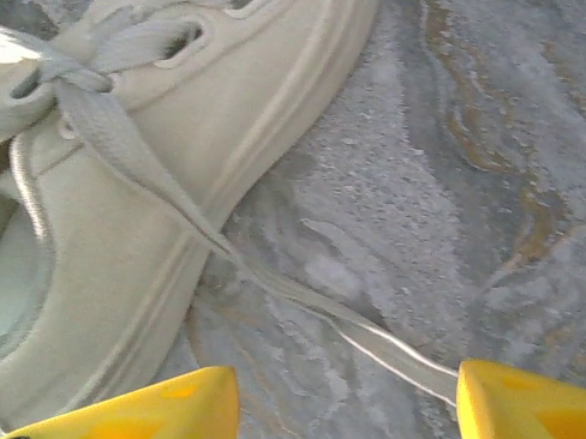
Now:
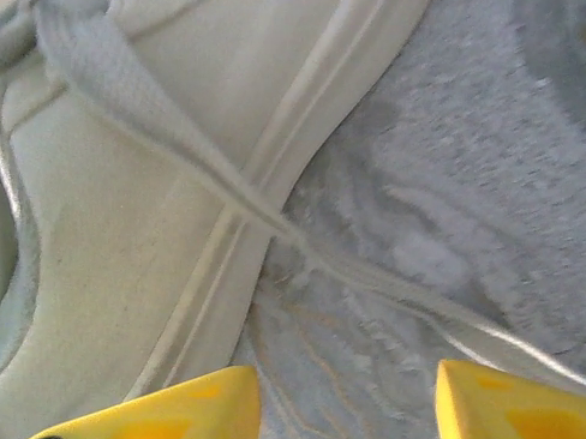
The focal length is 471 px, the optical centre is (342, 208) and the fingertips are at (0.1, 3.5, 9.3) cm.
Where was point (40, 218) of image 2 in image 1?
[58, 240]
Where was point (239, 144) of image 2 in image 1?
[199, 187]
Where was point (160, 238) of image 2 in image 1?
[135, 254]
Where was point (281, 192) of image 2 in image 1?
[222, 219]
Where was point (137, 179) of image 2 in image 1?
[126, 212]
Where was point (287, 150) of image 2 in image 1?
[230, 189]
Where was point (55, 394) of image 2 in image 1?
[46, 370]
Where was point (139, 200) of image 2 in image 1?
[125, 227]
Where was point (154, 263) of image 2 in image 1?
[128, 273]
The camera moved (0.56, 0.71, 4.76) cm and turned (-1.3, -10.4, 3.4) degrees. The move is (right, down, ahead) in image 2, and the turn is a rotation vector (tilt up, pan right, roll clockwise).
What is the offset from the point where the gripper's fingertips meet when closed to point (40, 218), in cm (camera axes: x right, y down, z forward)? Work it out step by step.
Same point in image 1: (58, 240)
Lens distortion: small
Without the rotation = (58, 240) rotated by (1.3, 10.4, -3.4) degrees = (166, 240)
Shift in x = 166 - 40 = 126 px
Pixels from centre = 166 - 342 = -176 px
Depth = (focal length · move right - pixels from centre · move ahead) / shift = (471 · 0.56 - (-176) · 4.76) / 126 = (263.76 - (-837.76)) / 126 = 1101.52 / 126 = 8.7 cm
Right of the camera = (x - centre x) · depth / focal length = (40 - 342) · 8.7 / 471 = -5.6 cm
Down from the camera = (y - centre y) · depth / focal length = (218 - 208) · 8.7 / 471 = 0.2 cm
From the fingertips = (right, down, depth) - fingertips = (-5.6, 0.2, 8.7) - (0.1, 3.5, 9.3) = (-5.7, -3.3, -0.6) cm
Between the fingers? no
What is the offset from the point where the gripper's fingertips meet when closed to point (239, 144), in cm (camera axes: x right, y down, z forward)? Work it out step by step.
Same point in image 1: (199, 187)
Lens distortion: small
Without the rotation = (199, 187) rotated by (1.3, 10.4, -3.4) degrees = (287, 183)
Shift in x = 287 - 239 = 48 px
Pixels from centre = 287 - 342 = -55 px
Depth = (focal length · move right - pixels from centre · move ahead) / shift = (471 · 0.56 - (-55) · 4.76) / 48 = (263.76 - (-261.8)) / 48 = 525.56 / 48 = 10.9 cm
Right of the camera = (x - centre x) · depth / focal length = (239 - 342) · 10.9 / 471 = -2.4 cm
Down from the camera = (y - centre y) · depth / focal length = (144 - 208) · 10.9 / 471 = -1.5 cm
From the fingertips = (right, down, depth) - fingertips = (-2.4, -1.5, 10.9) - (0.1, 3.5, 9.3) = (-2.5, -5.0, 1.6) cm
Between the fingers? no
